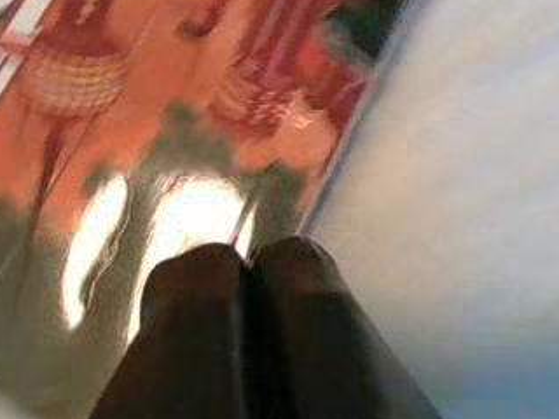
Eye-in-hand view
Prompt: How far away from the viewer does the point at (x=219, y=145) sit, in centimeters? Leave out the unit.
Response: 12

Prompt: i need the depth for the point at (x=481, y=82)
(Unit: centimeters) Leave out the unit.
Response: 12

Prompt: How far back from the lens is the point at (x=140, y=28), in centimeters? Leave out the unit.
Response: 12

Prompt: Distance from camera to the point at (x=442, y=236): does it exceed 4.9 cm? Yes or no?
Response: Yes.

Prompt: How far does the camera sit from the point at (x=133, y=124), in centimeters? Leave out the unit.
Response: 12

